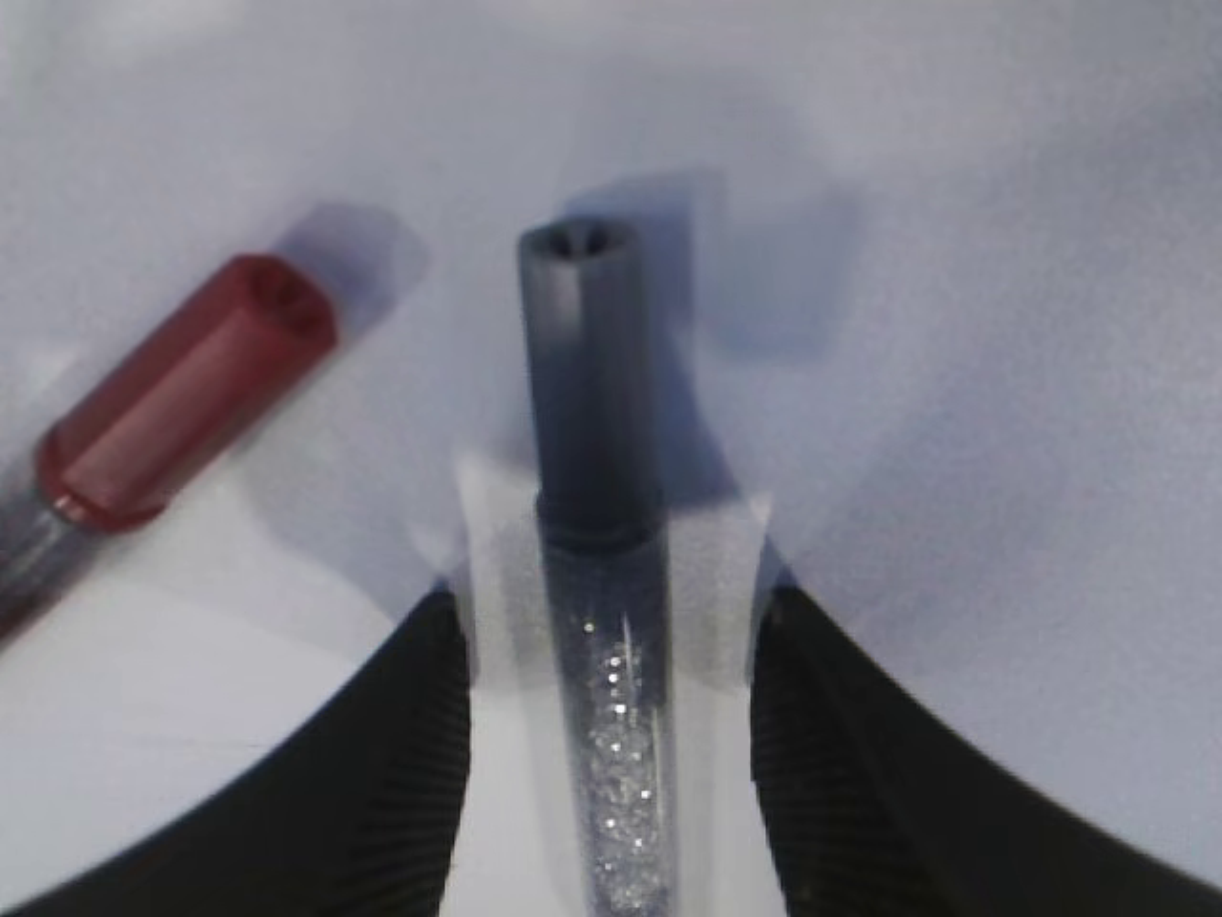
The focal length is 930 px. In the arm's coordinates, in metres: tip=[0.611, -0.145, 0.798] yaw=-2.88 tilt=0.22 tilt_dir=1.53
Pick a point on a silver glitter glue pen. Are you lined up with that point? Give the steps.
Silver glitter glue pen: at (602, 575)
Where the gripper would land: (605, 619)
Gap right in the picture ≈ 0.000 m
Gap up in the picture ≈ 0.021 m
Picture right, in the arm's axes = (cos(yaw), sin(yaw)) = (cos(-2.88), sin(-2.88)) = (-0.966, -0.259)
Picture up, in the arm's axes = (-sin(yaw), cos(yaw)) = (0.259, -0.966)
Move = gap right · picture right + gap up · picture up = 0.000 · (-0.966, -0.259) + 0.021 · (0.259, -0.966) = (0.005, -0.020) m
New position = tip + move = (0.611, -0.145) + (0.005, -0.020) = (0.616, -0.165) m
Length of the move = √(0.005² + (-0.020)²) = 0.021 m
Lined up (within 0.02 m)? 0.021 ≥ 0.02, so no
